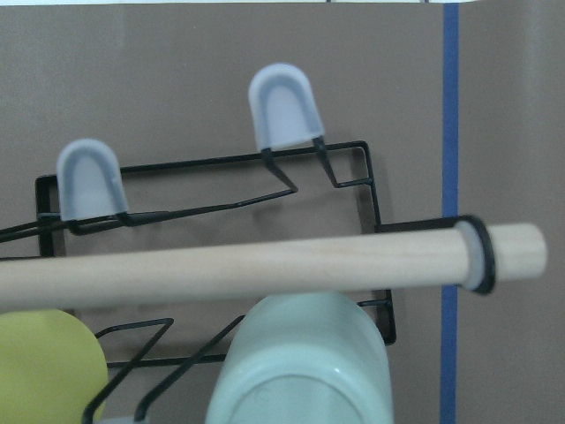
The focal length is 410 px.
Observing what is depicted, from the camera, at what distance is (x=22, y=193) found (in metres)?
0.300

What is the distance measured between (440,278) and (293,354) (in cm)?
5.2

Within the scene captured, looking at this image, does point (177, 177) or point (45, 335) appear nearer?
point (45, 335)

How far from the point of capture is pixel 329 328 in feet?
0.473

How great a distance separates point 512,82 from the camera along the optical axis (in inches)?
10.97

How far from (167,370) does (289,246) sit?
0.219 m

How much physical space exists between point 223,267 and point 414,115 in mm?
221

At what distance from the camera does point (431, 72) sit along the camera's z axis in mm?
284

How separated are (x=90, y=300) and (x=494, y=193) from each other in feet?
0.850

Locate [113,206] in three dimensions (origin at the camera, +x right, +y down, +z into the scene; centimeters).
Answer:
(-5.5, -0.2, 13.3)

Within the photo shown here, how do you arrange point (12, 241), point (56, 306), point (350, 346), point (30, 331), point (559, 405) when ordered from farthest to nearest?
point (12, 241) → point (559, 405) → point (30, 331) → point (350, 346) → point (56, 306)

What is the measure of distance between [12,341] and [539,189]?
313 mm

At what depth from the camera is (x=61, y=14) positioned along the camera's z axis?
30.4cm

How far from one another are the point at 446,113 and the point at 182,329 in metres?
0.236

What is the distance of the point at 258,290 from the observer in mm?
108

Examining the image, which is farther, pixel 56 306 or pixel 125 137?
pixel 125 137

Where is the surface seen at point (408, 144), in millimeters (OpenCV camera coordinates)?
(87, -48, 282)

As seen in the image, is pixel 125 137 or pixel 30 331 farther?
pixel 125 137

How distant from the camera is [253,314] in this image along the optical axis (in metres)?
0.171

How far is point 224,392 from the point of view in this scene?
0.128 meters

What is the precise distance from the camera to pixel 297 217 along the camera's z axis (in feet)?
0.940

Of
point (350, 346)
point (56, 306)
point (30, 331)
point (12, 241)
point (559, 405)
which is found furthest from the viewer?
point (12, 241)

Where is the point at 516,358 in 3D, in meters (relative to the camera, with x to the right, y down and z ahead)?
(0.155, 0.096, 0.271)
